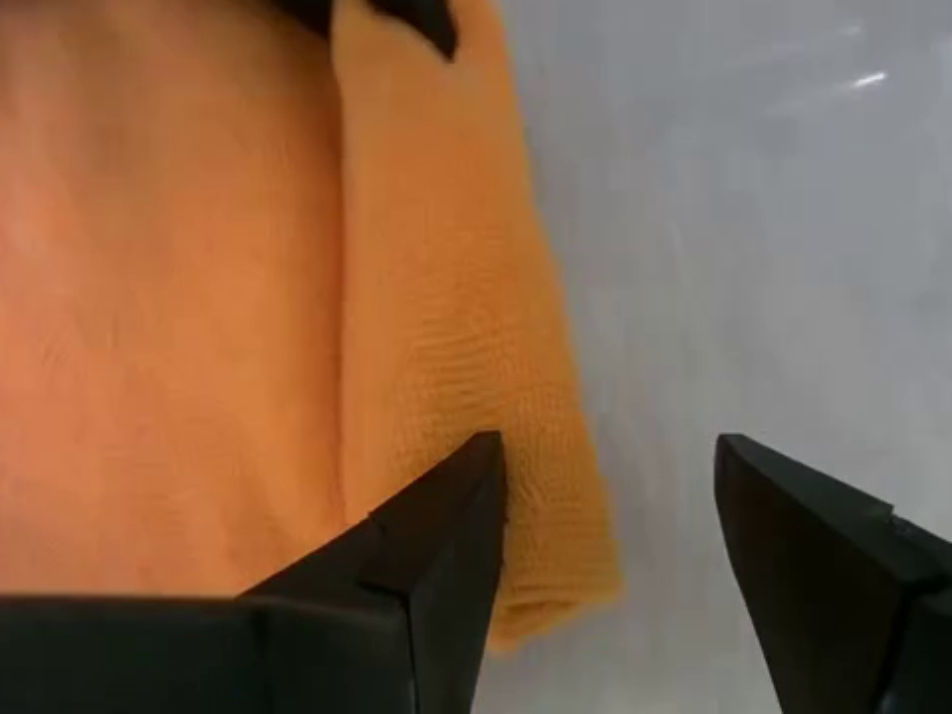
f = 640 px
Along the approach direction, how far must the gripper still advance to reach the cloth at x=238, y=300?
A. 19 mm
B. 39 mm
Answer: B. 39 mm
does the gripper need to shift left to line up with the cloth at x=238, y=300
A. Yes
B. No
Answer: A. Yes
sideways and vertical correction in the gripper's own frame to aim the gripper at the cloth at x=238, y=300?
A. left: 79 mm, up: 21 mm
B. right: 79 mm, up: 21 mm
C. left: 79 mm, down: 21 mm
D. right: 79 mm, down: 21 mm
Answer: A. left: 79 mm, up: 21 mm
